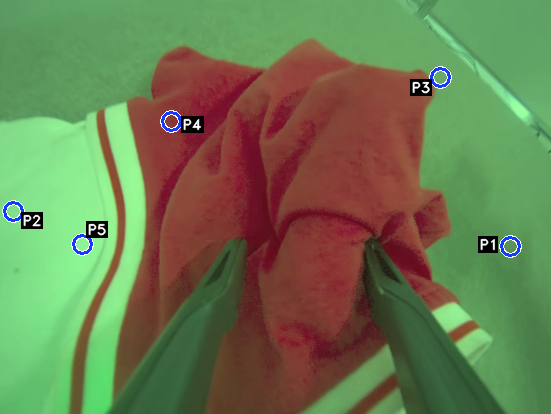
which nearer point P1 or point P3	Point P1
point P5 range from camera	13 cm
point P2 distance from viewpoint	13 cm
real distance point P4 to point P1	30 cm
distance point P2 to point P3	42 cm
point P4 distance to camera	16 cm
